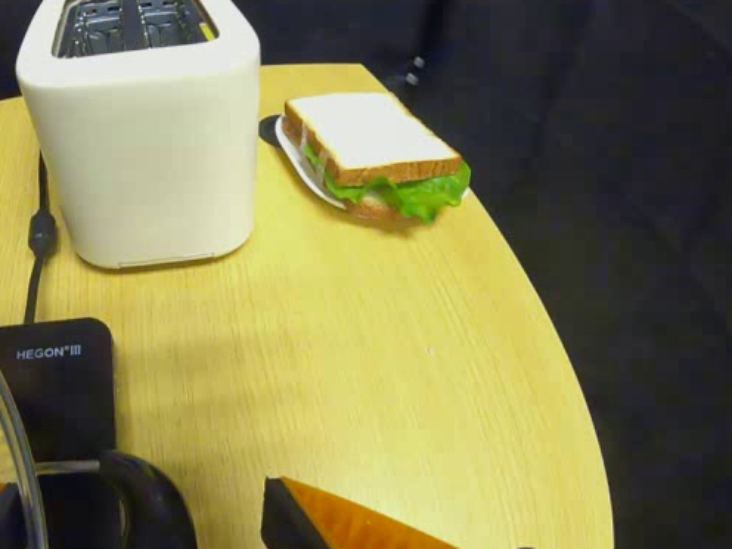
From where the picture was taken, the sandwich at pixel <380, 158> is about 32.3 centimeters away.
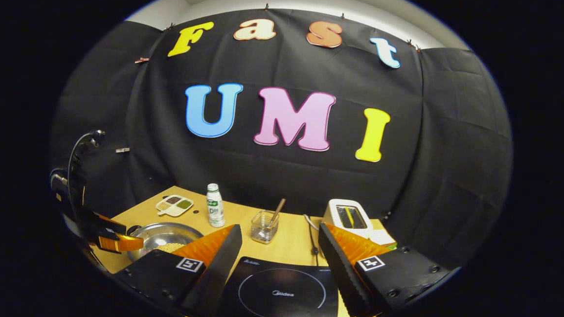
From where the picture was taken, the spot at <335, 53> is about 64.4 centimeters away.
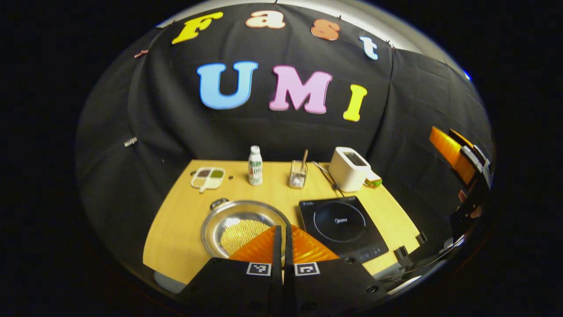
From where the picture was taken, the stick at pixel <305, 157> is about 68.4 centimeters away.
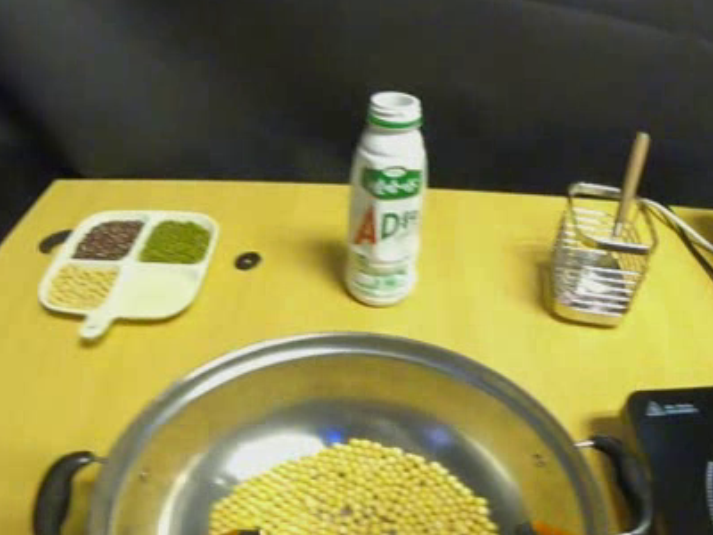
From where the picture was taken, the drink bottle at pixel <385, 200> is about 43.6 centimeters away.
